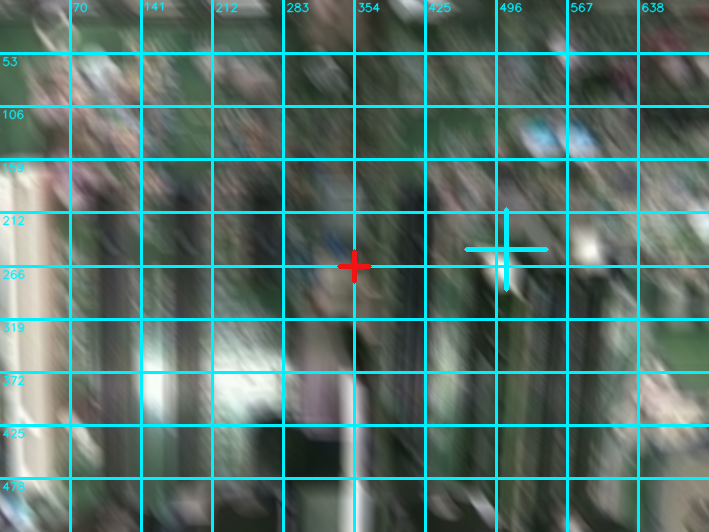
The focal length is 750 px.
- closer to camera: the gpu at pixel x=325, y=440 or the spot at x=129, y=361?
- the gpu at pixel x=325, y=440
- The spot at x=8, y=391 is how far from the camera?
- 200 millimetres
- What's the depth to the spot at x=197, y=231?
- 196 millimetres
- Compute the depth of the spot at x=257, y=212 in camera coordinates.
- 195 millimetres
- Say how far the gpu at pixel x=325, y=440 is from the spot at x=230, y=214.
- 85 millimetres
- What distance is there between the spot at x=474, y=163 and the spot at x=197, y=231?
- 76 millimetres
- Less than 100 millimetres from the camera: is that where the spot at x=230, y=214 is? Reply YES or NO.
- NO
